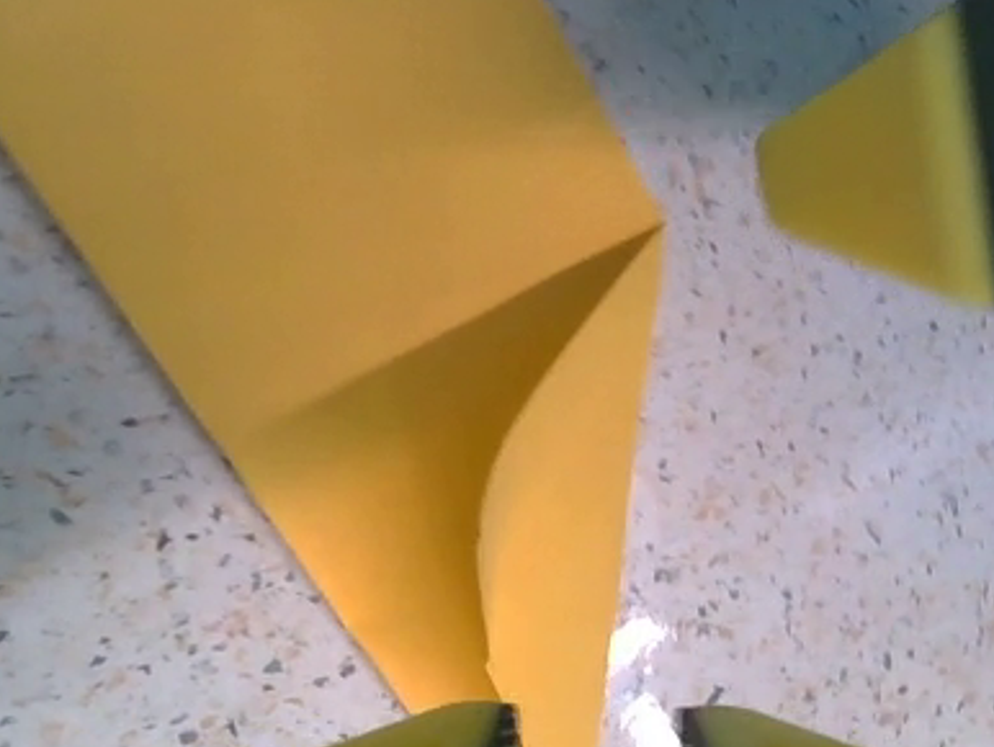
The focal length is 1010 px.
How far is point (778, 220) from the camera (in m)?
0.145
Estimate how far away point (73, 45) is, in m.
0.157
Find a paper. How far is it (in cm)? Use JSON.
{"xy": [261, 47], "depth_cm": 17.0}
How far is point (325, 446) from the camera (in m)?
0.173
